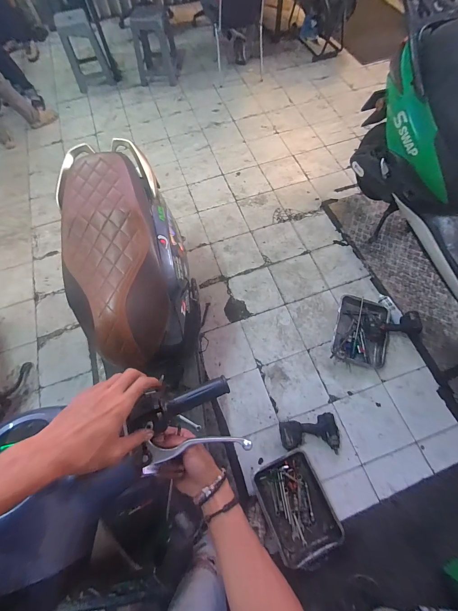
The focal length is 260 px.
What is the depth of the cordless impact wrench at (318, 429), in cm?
129.4
